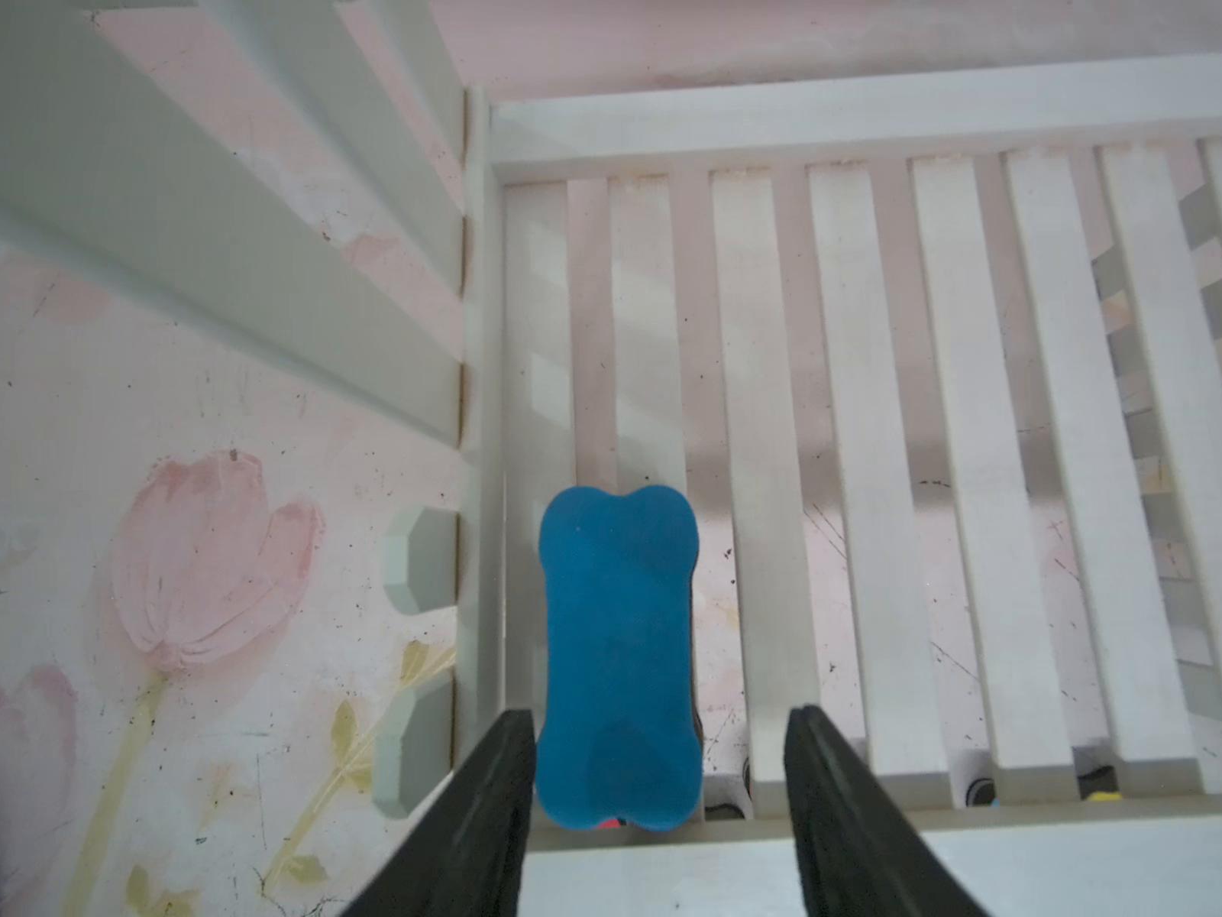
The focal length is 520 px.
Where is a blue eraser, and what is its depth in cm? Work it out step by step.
Location: (616, 545)
Edges: (548, 657), (690, 657)
Apparent size = 690 − 548 = 142 px
Real size ≈ 3.2 cm
Depth = focal length × real size ÷ apparent size = 520 × 3.2 ÷ 142 = 11.7 cm
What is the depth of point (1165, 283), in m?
0.151
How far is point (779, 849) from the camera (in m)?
0.117
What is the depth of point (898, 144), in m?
0.156
